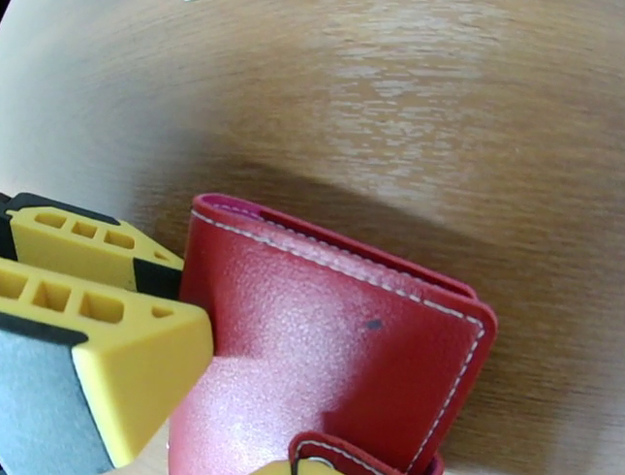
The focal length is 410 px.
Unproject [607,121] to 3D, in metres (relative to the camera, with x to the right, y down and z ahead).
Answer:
(0.063, -0.026, 0.066)

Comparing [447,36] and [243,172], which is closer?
[447,36]

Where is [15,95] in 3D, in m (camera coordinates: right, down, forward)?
(-0.170, -0.085, 0.174)

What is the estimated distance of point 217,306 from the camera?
95 mm

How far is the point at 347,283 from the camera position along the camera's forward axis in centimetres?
8.2

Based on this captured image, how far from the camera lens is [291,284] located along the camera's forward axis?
3.41 inches

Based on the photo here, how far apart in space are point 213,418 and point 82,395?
4.6 cm

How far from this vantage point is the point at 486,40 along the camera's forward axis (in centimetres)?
7.6

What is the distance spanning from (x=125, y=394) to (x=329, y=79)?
8.4 centimetres

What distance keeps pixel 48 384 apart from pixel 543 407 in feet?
0.358

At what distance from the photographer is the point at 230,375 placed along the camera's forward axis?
0.097 meters

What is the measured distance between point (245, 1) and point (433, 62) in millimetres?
57

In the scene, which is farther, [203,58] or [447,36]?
[203,58]

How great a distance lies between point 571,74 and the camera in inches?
2.69

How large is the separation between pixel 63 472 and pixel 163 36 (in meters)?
0.131

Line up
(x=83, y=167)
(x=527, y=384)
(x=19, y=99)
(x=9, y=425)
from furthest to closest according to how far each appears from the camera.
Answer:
1. (x=19, y=99)
2. (x=83, y=167)
3. (x=527, y=384)
4. (x=9, y=425)

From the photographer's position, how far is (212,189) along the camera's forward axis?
0.115m

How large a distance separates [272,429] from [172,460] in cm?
5.3

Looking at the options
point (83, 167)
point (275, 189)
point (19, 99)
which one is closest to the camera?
point (275, 189)

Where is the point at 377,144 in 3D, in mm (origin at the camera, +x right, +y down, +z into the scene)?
(15, -21, 92)

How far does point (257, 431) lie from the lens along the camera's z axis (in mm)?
96

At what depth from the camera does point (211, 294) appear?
0.096 metres

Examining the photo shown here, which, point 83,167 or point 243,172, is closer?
point 243,172
